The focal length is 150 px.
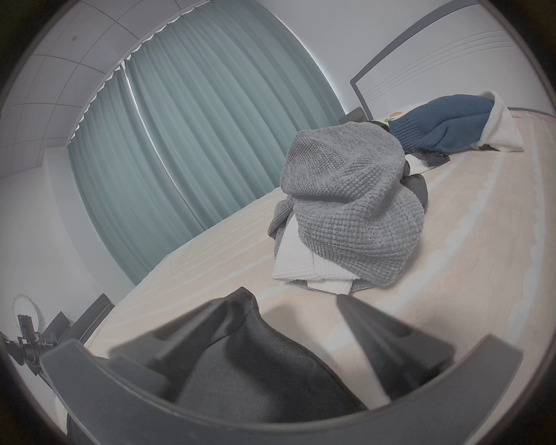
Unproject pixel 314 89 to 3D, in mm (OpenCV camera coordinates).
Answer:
(337, -1214, 1060)

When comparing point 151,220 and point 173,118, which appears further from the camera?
point 151,220

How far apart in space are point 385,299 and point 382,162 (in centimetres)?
9.8

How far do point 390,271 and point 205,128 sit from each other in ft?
4.930

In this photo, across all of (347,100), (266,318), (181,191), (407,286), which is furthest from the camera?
(181,191)

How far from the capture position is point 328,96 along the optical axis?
1086mm

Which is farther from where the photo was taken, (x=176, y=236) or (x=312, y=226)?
(x=176, y=236)

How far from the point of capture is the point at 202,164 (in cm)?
120.1

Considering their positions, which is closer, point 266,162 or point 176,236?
point 266,162

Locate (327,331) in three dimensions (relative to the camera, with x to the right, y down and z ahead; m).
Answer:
(0.034, 0.073, 0.084)

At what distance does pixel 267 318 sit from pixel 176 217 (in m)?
1.584

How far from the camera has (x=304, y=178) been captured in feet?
0.472

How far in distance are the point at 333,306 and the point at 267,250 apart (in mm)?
152

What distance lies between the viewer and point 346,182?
0.323 feet

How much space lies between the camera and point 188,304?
209mm

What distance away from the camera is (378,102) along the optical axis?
678 millimetres

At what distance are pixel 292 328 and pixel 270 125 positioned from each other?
1374mm

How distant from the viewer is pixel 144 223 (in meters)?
1.335

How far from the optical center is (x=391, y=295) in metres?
0.081

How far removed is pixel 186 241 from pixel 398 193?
67.19 inches

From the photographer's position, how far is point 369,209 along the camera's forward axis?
0.077 m

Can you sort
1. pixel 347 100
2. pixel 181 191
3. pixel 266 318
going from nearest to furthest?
pixel 266 318 < pixel 347 100 < pixel 181 191

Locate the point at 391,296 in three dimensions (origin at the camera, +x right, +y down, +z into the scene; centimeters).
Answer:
(7.7, 5.0, 8.0)
